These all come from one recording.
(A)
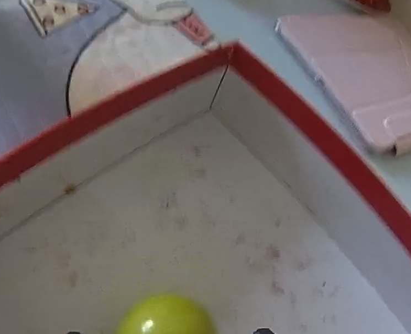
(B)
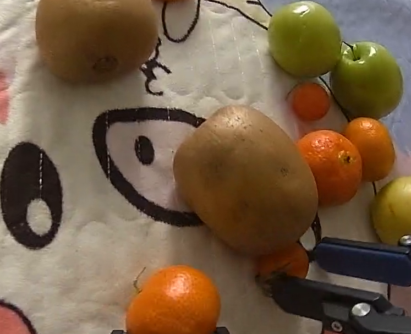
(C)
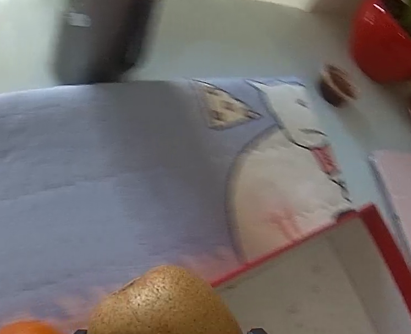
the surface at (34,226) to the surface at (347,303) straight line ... 0.27 metres
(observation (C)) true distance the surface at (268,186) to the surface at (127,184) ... 0.13 metres
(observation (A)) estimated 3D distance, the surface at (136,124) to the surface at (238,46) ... 0.08 metres
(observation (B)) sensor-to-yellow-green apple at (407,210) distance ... 0.21 metres
